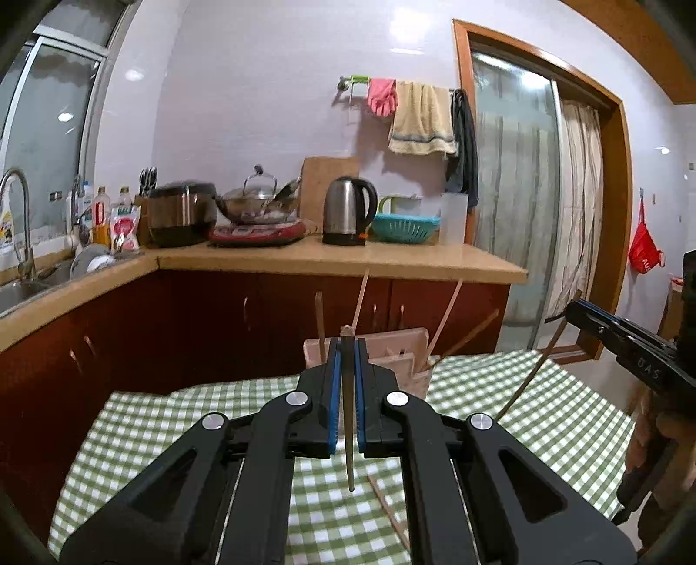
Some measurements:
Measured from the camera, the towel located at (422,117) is 98.9 centimetres away.
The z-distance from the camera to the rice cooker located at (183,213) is 80.0 centimetres.
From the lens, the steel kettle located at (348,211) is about 85.4 centimetres away.
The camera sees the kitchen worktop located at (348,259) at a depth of 69.3 centimetres.
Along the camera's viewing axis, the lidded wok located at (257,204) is 82.1 centimetres out.
